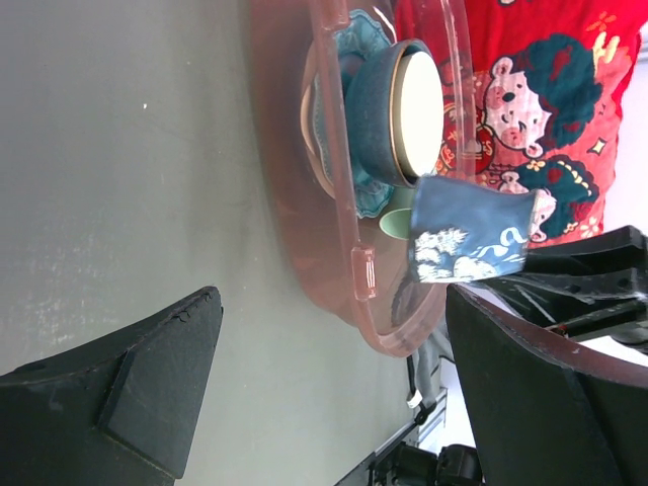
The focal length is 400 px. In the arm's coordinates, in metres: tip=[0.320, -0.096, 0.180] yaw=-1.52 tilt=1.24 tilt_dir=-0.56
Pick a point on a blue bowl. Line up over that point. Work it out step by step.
Blue bowl: at (370, 95)
Spot straight below the gripper: (100, 278)
Offset right in the picture ≈ 0.180 m
Offset up in the picture ≈ 0.149 m
Picture right, in the arm's axes = (cos(yaw), sin(yaw)) = (cos(-1.52), sin(-1.52)) = (0.051, -0.999)
Picture up, in the arm's axes = (-sin(yaw), cos(yaw)) = (0.999, 0.051)
Move = offset right * picture right + offset up * picture up = 0.180 * (0.051, -0.999) + 0.149 * (0.999, 0.051) = (0.158, -0.172) m
Target = tip + move = (0.320, -0.096) + (0.158, -0.172) = (0.478, -0.268) m
Distance to move = sqrt(0.158^2 + (-0.172)^2) = 0.234 m
Lined up before moving (within 0.02 m)? 0.234 >= 0.02, so no
